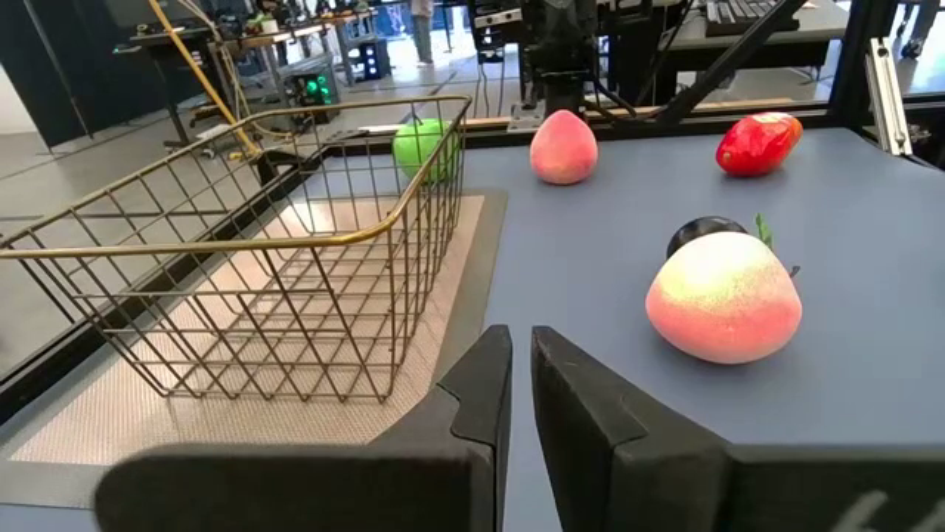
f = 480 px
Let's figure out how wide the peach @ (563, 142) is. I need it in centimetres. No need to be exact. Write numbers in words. Eight centimetres
